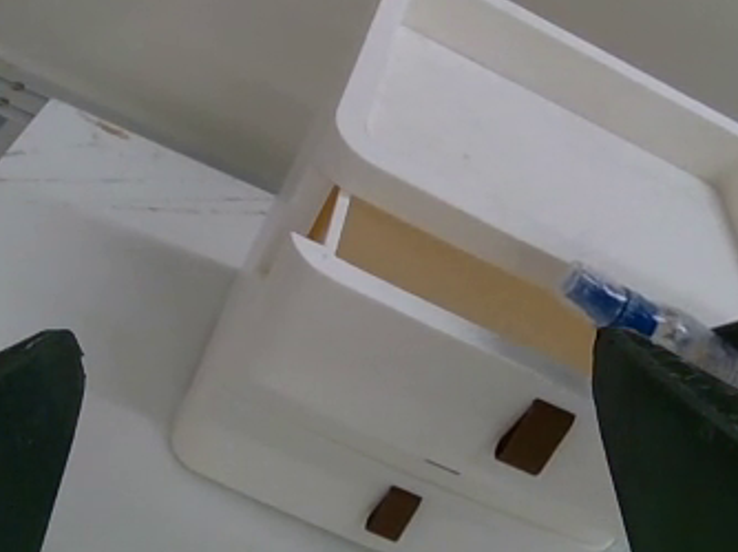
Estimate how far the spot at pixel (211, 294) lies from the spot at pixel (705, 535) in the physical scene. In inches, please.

22.2 inches

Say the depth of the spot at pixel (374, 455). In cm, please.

49.2 centimetres

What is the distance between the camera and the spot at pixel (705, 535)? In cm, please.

10.2 centimetres

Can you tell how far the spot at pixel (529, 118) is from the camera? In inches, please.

19.9 inches

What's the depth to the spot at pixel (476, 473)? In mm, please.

404 millimetres

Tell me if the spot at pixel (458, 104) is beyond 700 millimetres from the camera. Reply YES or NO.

NO

